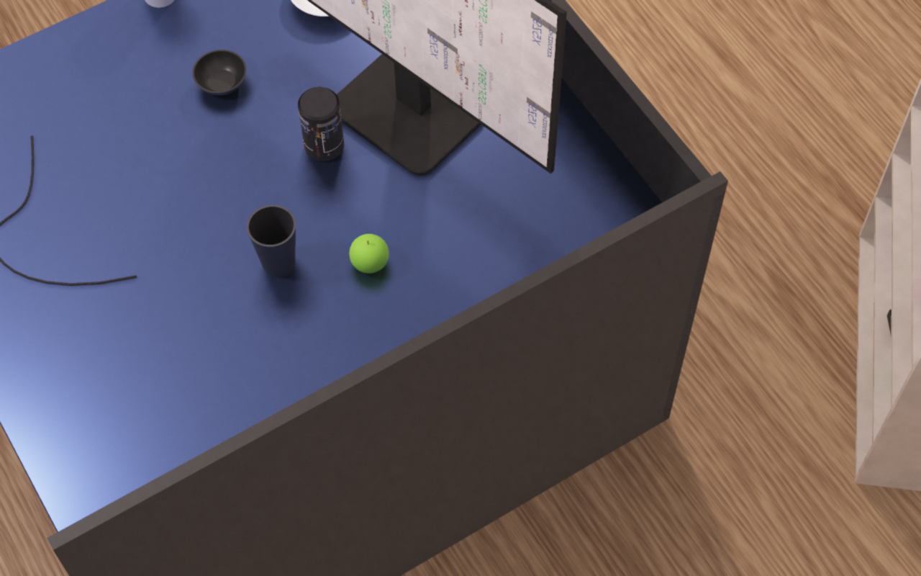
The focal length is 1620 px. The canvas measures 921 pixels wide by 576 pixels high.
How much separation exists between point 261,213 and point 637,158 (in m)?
0.61

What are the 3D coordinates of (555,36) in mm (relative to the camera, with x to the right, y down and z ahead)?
(129, -343, 2212)

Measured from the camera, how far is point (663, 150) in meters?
2.52

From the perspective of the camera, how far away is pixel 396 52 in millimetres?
2569

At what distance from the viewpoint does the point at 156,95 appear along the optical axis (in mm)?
2727

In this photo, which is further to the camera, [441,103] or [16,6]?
[16,6]

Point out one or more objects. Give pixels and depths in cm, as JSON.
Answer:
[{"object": "can", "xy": [321, 124], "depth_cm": 256.3}]

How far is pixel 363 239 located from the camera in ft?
8.27

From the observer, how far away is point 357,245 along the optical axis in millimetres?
2516

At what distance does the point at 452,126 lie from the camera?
8.792 ft

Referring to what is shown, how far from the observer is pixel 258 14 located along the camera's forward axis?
9.224 feet

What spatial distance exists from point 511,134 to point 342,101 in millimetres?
357

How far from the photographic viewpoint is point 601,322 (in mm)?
2568

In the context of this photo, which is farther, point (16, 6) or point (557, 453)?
point (16, 6)

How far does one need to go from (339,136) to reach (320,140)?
3.5 centimetres

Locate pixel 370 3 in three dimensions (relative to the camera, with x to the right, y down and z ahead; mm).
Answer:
(-140, -440, 2519)

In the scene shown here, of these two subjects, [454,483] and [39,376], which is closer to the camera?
[39,376]

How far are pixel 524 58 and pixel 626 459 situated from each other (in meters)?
1.04
